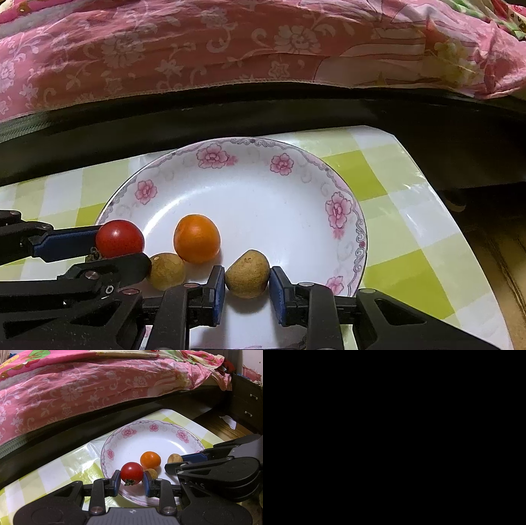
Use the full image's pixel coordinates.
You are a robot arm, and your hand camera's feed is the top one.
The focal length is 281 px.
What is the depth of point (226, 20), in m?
0.209
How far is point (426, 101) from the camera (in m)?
0.260
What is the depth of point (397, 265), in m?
0.173
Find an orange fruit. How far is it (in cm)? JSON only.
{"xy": [196, 238], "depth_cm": 17.0}
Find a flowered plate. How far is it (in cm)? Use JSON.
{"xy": [336, 208], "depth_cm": 18.2}
